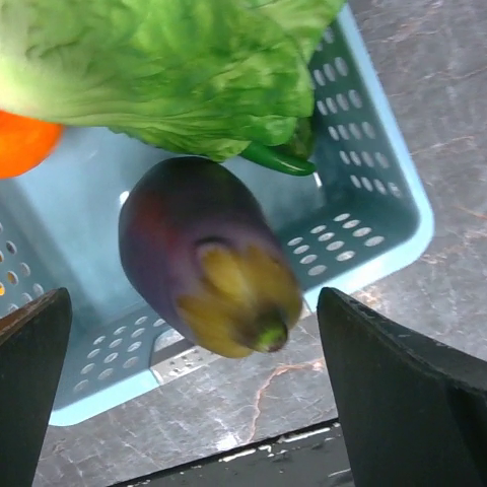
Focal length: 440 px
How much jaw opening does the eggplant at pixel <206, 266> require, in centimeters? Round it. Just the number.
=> 5
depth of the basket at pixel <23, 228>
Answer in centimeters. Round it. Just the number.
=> 27
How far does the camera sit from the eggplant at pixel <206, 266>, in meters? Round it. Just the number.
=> 0.15
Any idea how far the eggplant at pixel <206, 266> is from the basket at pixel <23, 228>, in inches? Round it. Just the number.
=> 7
